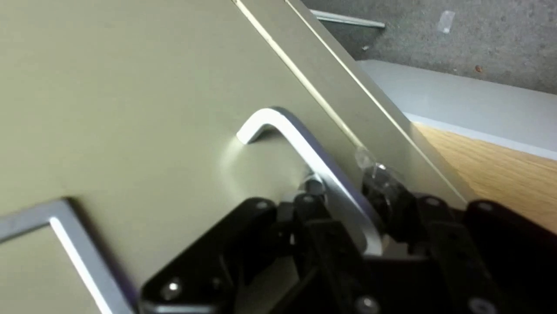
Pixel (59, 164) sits 4.7 inches from the camera.
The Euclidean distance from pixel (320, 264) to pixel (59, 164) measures 4.0 inches.
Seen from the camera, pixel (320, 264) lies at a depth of 3.4 inches.
